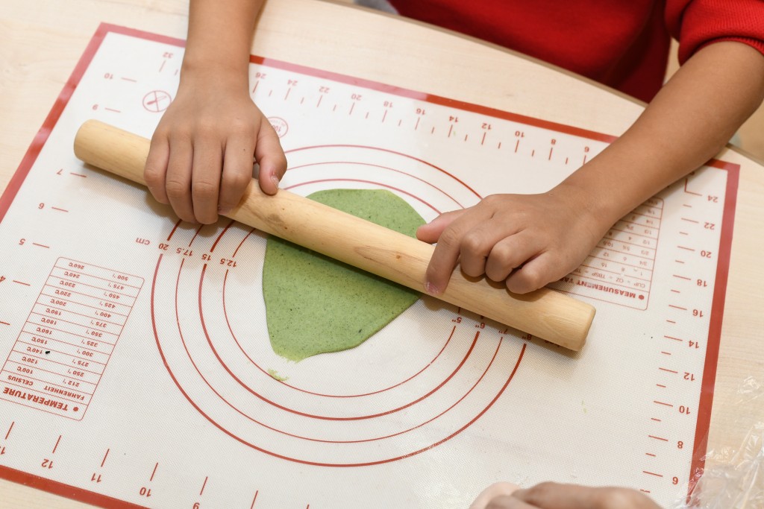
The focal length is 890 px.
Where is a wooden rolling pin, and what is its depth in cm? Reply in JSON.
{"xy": [357, 246], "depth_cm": 45.9}
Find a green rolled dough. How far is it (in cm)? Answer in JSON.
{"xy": [331, 284], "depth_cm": 47.2}
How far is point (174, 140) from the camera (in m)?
0.47
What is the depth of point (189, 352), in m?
0.45
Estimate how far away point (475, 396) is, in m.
0.44
